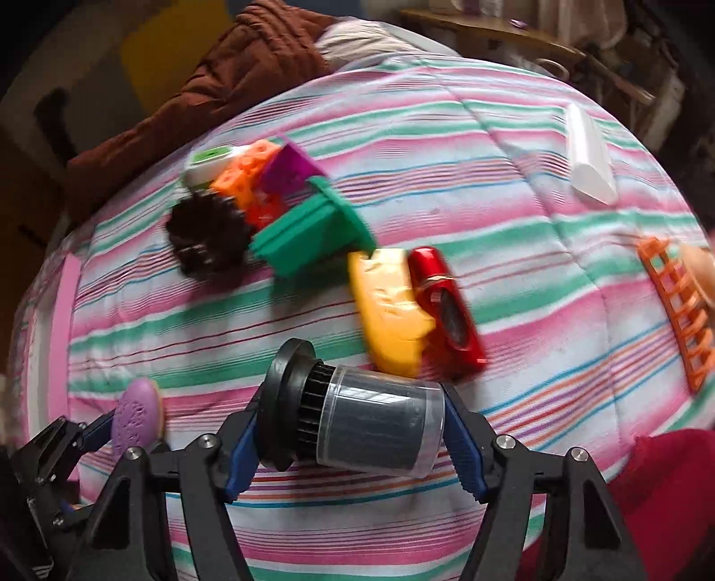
What's the range from the camera to the surface at (x=196, y=368)?
Options: 159 mm | 224 mm | 113 mm | 314 mm
=> 159 mm
What's the camera depth reading for the surface at (x=245, y=271)?
Options: 645 mm | 97 mm | 182 mm | 342 mm
=> 182 mm
i need the depth for the surface at (x=179, y=278)
Options: 581 mm | 192 mm | 334 mm
=> 192 mm
Estimate the camera's range to the surface at (x=535, y=458).
Options: 68 mm | 44 mm
=> 68 mm
Distance from the surface at (x=376, y=336) to the surface at (x=535, y=458)?
Options: 42 mm | 59 mm | 83 mm | 30 mm
=> 83 mm
